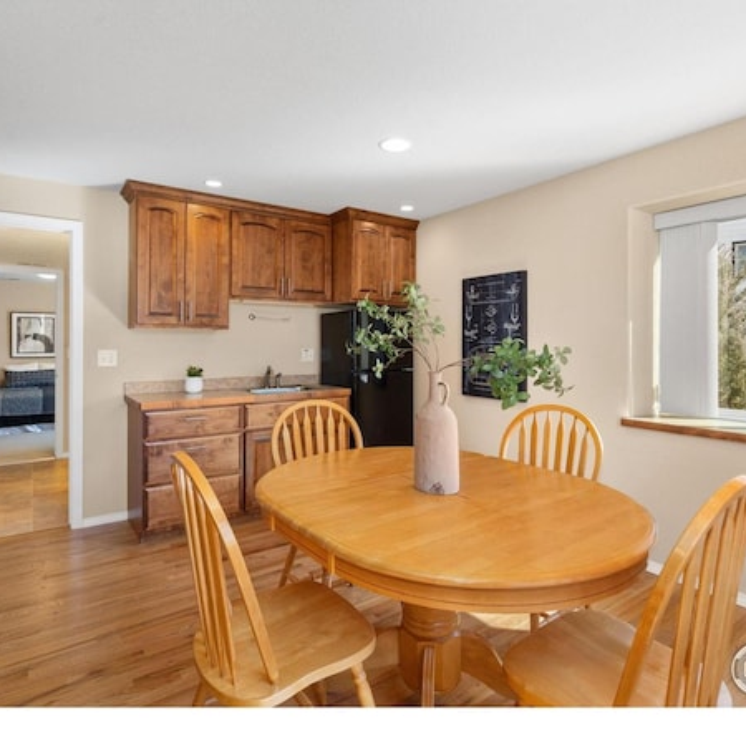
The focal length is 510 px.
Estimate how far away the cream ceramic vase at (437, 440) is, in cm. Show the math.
Endpoints: (438, 372), (438, 495)
True span ≈ 39.7 cm
Span in the image = 495 - 372 = 123 px
Distance = focal length × true span / span in the image = 510 × 39.7 / 123 = 164.6 cm
